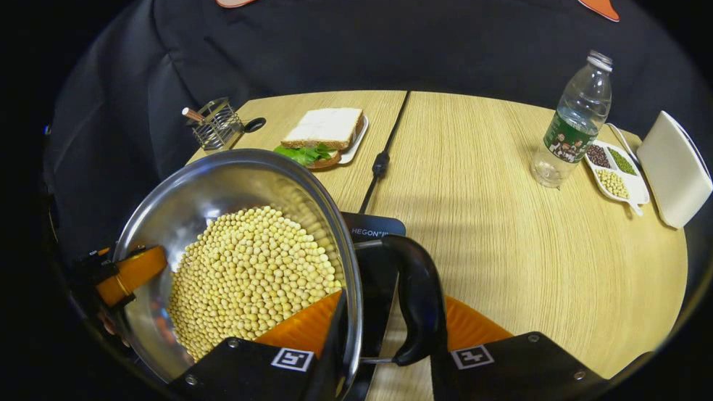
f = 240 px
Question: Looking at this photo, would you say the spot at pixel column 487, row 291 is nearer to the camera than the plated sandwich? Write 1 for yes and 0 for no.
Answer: 1

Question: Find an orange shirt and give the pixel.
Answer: I don't see an orange shirt.

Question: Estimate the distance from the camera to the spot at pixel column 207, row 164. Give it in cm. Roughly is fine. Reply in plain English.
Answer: The spot at pixel column 207, row 164 sits 17 centimeters from the camera.

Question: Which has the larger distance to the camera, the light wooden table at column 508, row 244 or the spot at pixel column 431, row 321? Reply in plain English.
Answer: Of the light wooden table at column 508, row 244 and the spot at pixel column 431, row 321, the one sitting further away is the light wooden table at column 508, row 244.

